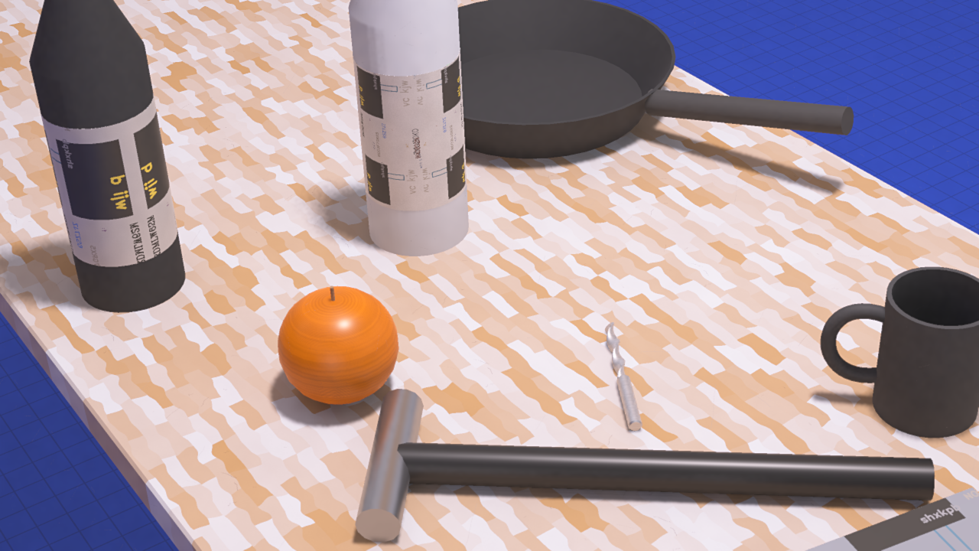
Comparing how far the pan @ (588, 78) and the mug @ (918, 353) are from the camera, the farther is the pan.
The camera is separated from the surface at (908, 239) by 1.16 m.
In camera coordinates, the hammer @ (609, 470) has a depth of 0.93 m.
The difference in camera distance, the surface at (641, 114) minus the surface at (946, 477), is 0.35 m.
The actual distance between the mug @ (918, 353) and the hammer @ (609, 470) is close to 0.20 m.
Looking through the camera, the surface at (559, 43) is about 1.42 m away.
